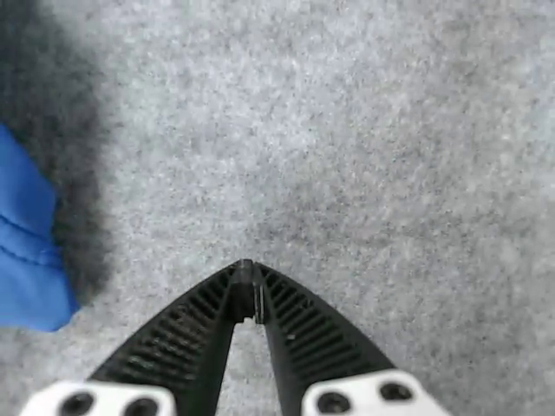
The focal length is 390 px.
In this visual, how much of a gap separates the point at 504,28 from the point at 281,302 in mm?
124

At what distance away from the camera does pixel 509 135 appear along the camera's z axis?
14.0cm

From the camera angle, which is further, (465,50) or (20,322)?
(465,50)

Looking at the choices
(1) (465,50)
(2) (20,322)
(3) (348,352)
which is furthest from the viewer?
(1) (465,50)

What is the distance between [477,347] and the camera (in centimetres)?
14.3

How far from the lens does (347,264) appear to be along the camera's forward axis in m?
0.14

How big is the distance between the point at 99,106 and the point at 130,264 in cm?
5.6

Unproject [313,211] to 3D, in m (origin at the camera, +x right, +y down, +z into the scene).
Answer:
(0.016, 0.003, 0.139)

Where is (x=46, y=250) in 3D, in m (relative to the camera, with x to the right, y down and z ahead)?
(-0.065, 0.014, 0.116)

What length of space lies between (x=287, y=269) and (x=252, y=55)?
76mm

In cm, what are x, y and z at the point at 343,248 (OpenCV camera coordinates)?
(2.7, 1.6, 14.0)

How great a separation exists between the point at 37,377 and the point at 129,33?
0.12 metres

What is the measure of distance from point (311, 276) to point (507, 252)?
7.1 centimetres

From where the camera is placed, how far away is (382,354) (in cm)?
8.6

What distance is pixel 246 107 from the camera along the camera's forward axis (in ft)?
0.45

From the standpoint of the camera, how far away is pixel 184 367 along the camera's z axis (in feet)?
0.27

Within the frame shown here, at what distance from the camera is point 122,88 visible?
13.6 centimetres

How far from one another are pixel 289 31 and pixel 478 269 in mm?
108

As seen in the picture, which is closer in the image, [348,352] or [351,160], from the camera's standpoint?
[348,352]

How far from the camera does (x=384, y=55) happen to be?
138mm

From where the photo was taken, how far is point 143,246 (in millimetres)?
139

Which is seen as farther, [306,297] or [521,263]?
[521,263]

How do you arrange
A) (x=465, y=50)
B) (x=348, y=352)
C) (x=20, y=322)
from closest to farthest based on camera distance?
(x=348, y=352) → (x=20, y=322) → (x=465, y=50)
